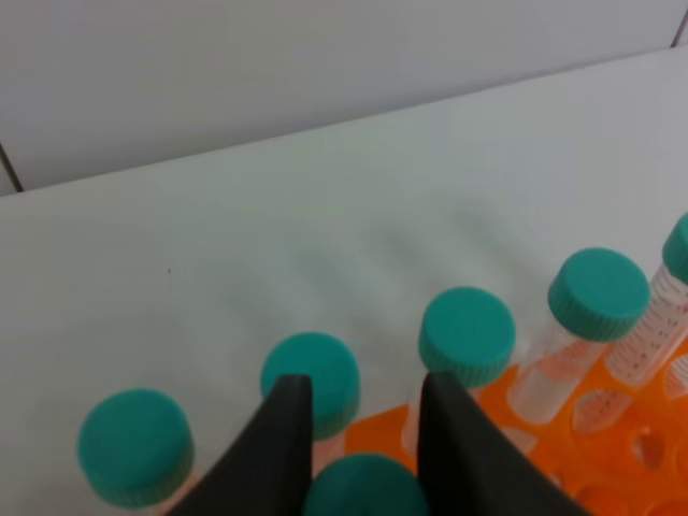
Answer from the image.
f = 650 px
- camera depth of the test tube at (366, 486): 10 centimeters
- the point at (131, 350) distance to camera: 26 centimeters
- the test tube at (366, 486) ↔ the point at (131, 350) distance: 18 centimeters
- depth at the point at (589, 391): 21 centimeters
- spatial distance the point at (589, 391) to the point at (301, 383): 13 centimeters
